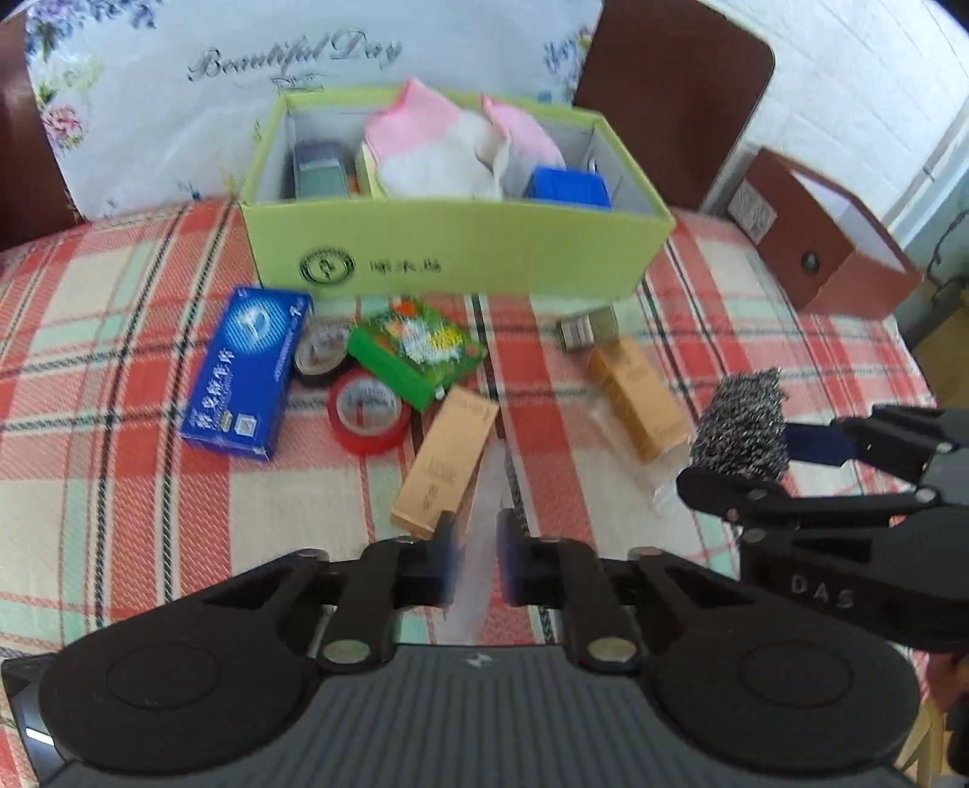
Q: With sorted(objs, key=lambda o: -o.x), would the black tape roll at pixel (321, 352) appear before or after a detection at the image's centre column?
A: after
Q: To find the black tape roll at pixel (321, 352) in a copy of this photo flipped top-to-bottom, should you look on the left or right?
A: left
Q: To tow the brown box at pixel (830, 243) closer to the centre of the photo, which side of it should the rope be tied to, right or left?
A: left
